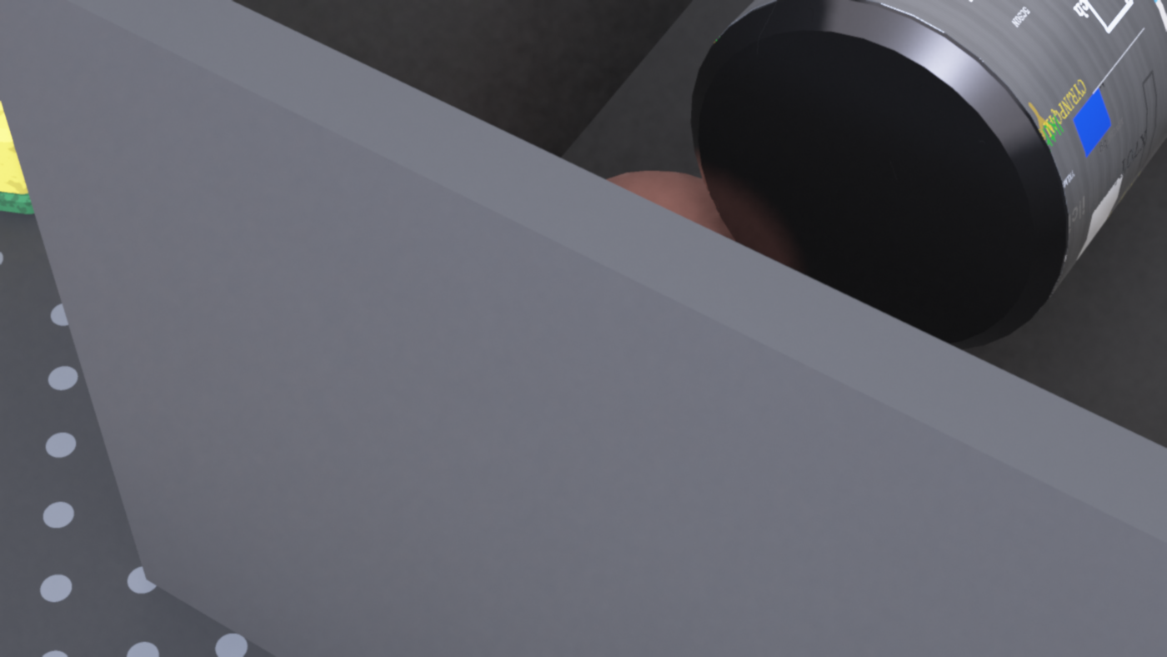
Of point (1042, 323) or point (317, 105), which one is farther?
point (1042, 323)

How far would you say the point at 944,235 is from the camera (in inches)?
14.61

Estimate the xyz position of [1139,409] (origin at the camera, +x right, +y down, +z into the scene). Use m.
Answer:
(0.116, 0.017, 0.449)

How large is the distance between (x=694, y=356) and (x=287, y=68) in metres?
0.065

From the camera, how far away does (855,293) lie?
1.287 feet

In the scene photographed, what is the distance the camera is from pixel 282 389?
1.086 ft

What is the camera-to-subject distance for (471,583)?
1.124ft

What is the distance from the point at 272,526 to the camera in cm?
37.1

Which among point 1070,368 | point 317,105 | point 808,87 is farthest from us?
point 1070,368

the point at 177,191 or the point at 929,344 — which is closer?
the point at 929,344

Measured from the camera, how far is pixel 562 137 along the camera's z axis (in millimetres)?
484

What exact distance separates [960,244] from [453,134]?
12.9 centimetres

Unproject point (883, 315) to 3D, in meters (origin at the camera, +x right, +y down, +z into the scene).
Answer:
(0.035, -0.002, 0.254)

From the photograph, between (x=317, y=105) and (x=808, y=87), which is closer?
(x=317, y=105)

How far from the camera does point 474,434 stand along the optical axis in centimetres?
30.6

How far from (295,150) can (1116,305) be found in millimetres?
242

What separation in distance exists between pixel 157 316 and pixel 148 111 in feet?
0.174

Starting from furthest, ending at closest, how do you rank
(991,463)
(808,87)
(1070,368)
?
(1070,368), (808,87), (991,463)

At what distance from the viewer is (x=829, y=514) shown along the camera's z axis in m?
0.269

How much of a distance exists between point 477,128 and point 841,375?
0.057 meters

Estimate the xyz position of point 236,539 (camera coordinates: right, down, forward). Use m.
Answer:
(-0.062, 0.038, 0.385)

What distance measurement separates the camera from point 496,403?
0.296m
